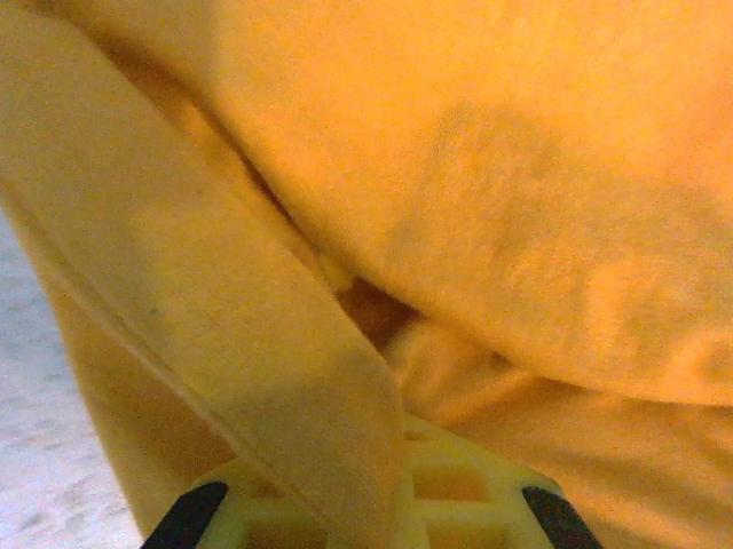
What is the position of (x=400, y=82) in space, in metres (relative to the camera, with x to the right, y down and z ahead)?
(0.008, -0.043, 0.101)

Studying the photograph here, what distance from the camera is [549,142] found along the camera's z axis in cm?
10.6

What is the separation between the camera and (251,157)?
9.9 cm

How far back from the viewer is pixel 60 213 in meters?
0.064

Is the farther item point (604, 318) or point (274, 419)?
point (604, 318)

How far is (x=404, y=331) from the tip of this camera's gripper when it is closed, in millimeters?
27

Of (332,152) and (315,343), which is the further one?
(332,152)

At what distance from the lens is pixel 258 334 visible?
0.218 ft

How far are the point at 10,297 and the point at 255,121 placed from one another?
81 mm

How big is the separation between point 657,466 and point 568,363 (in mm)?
40

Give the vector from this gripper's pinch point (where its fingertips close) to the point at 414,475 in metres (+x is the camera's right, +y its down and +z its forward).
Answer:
(0.006, -0.003, -0.023)

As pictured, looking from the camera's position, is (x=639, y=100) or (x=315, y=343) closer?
(x=315, y=343)

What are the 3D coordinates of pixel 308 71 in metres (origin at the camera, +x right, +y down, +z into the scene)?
(-0.013, -0.045, 0.098)

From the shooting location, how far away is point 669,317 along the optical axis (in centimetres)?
10.6

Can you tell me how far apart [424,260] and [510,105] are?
0.042m

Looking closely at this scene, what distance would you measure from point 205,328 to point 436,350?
6.2cm

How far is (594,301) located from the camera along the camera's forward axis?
0.344 ft

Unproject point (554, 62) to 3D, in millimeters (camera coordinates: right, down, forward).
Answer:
(44, -50, 104)

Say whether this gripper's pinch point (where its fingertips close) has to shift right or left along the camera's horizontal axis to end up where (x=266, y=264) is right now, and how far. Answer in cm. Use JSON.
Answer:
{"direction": "left", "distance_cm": 1.8}

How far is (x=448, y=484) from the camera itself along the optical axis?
7.1 centimetres

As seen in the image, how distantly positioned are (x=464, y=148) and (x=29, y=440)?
13.3 centimetres

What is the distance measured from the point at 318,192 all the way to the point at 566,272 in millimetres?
61

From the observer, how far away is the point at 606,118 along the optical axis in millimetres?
107

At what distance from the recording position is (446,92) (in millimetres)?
103

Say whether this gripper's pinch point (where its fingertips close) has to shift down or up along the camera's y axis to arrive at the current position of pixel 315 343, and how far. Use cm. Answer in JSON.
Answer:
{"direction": "up", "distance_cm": 2.3}
